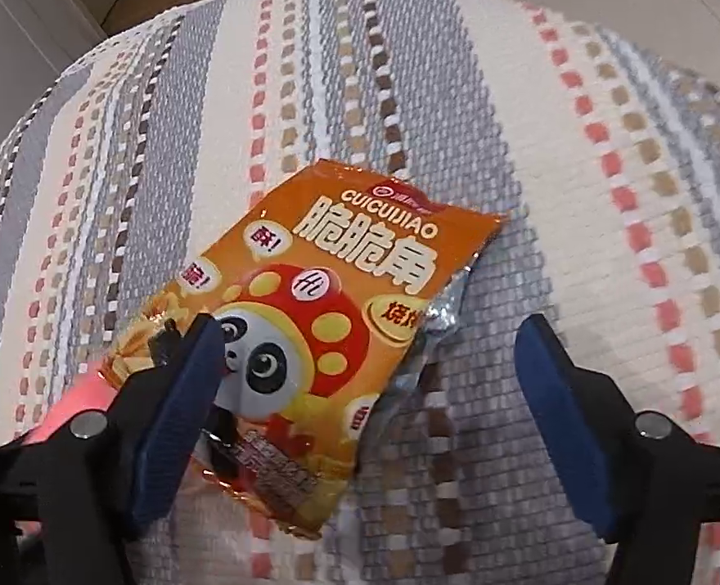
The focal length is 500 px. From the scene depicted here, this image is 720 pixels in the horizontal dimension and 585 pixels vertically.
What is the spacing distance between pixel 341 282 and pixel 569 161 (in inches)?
3.17

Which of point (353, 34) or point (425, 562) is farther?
point (353, 34)

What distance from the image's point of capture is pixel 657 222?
129mm

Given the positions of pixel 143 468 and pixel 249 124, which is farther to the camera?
pixel 249 124

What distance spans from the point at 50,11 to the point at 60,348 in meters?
2.222

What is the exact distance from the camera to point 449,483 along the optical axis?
0.128 m

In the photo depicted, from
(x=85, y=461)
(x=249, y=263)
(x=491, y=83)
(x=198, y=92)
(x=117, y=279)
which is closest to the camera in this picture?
(x=85, y=461)

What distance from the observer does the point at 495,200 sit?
151 millimetres

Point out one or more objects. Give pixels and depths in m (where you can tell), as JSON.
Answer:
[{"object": "striped cover", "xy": [621, 200], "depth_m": 0.135}, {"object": "pink packet", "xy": [78, 403]}, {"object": "orange panda snack bag", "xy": [328, 321], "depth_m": 0.131}]

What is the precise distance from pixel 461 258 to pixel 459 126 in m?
0.055

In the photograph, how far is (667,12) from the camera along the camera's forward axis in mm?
1057

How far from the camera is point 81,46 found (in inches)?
72.64

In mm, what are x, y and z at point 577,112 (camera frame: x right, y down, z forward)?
(73, -58, 149)

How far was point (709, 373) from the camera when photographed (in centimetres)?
11.1

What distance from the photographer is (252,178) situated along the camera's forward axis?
0.611 feet

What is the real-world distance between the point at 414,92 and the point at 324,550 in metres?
0.157

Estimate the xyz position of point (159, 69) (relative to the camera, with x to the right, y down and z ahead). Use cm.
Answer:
(-11.3, -11.8, 24.2)

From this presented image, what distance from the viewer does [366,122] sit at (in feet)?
0.583
